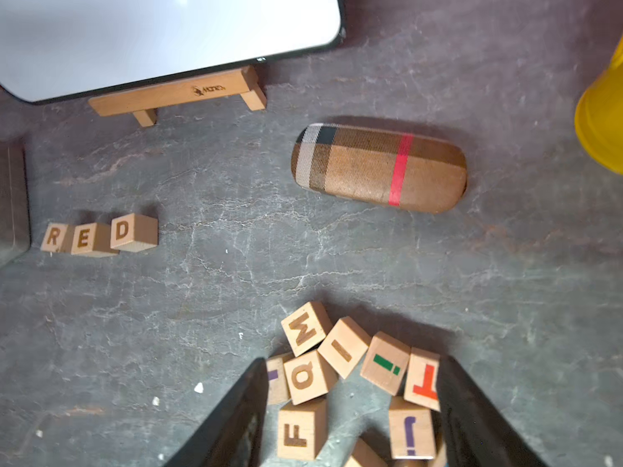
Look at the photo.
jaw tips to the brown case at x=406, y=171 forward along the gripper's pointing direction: 164 millimeters.
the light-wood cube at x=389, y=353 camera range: 212 millimeters.
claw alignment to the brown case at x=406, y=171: Right: 45 millimeters and up: 14 millimeters.
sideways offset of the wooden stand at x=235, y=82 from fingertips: Left: 116 millimeters.
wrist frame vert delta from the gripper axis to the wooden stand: Up: 74 millimeters.
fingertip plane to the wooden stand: 242 millimeters.
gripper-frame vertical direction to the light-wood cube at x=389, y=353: Down.
